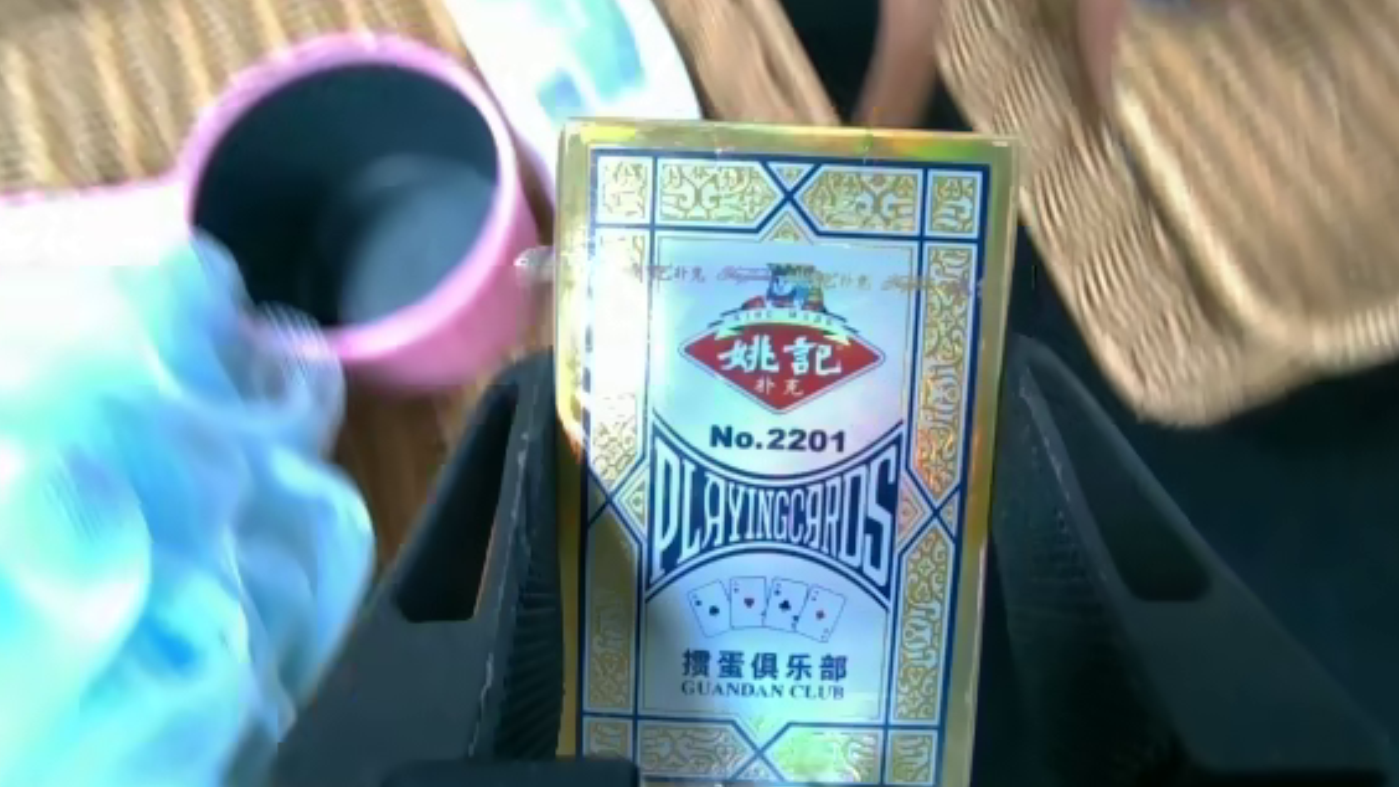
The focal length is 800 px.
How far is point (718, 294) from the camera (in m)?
0.097
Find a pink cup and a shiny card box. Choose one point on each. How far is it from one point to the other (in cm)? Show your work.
Pink cup: pixel (348, 175), depth ≈ 25.8 cm
Shiny card box: pixel (782, 261), depth ≈ 9.6 cm
Difference in the image plane ≈ 13.5 cm
Depth difference = 25.8 − 9.6 = 16.2 cm
Straight-line distance = √(difference in the image plane² + depth difference²) = √(13.5² + 16.2²) = 21.1 cm
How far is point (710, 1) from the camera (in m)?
0.243
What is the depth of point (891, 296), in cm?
9.7
